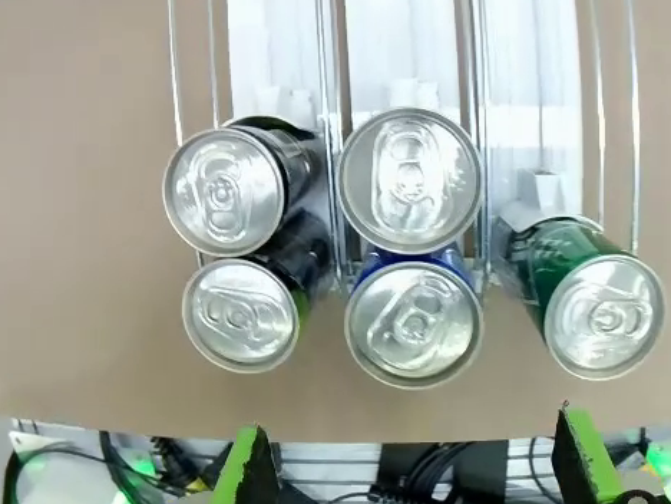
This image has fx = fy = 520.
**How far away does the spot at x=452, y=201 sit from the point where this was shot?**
About 178 millimeters.

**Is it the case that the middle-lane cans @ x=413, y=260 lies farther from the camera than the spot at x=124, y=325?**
No

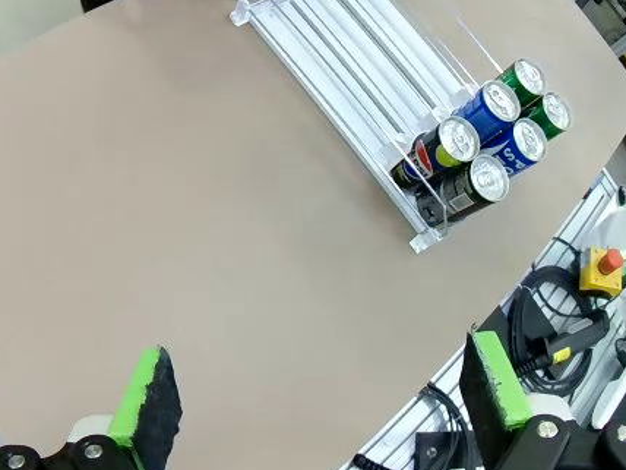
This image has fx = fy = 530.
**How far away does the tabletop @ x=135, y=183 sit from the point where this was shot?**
About 535 millimeters.

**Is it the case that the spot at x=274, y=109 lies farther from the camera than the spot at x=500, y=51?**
No

